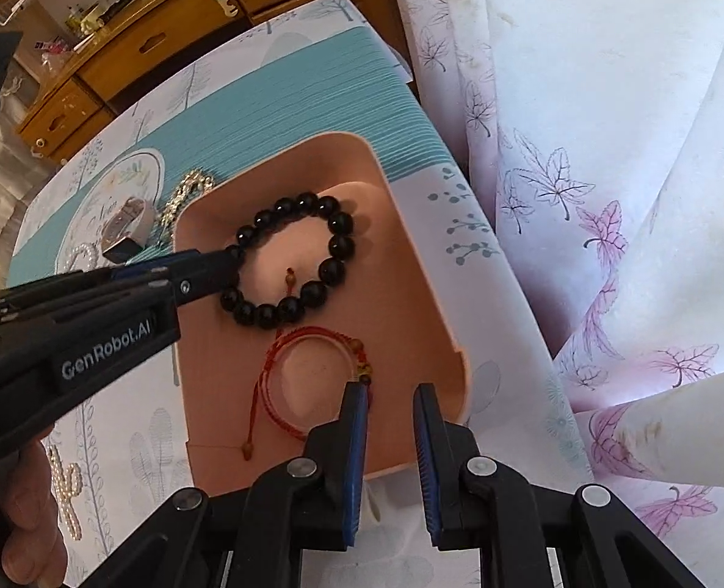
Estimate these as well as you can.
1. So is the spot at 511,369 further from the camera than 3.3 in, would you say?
yes
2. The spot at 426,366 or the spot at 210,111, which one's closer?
spot at 426,366
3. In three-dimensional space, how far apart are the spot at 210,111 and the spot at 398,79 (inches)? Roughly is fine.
8
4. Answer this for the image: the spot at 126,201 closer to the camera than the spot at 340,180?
no
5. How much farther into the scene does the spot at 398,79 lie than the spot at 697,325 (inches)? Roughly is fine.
5
